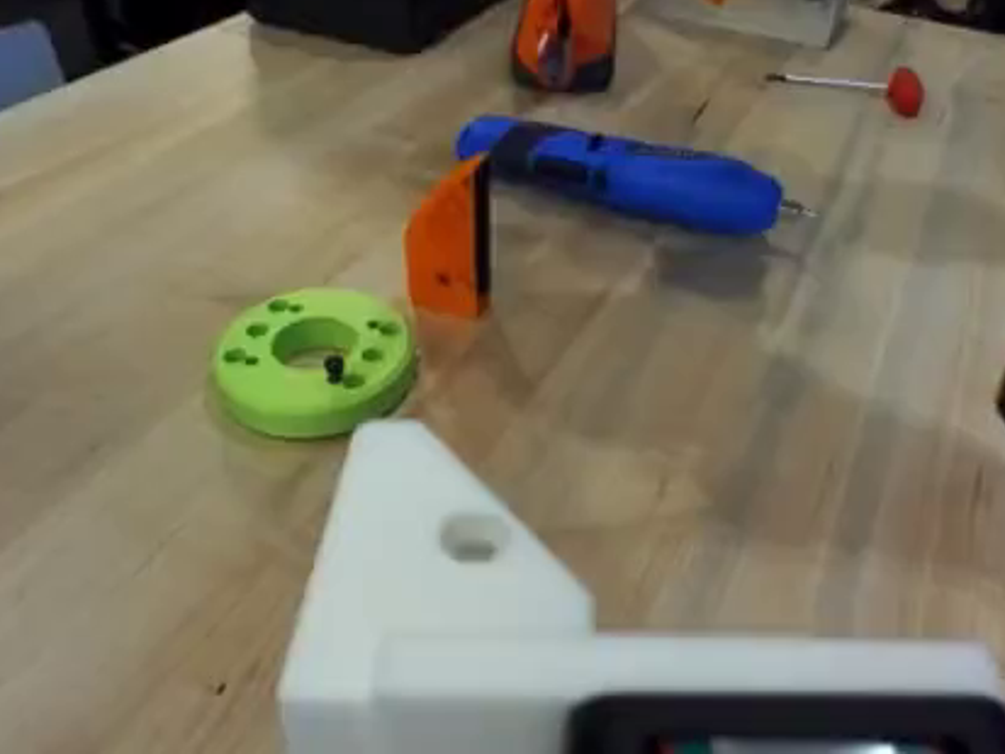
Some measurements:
The real width of the round green disc at [290, 400] is roughly 8.7 cm.
The round green disc at [290, 400] is at a depth of 37.7 cm.
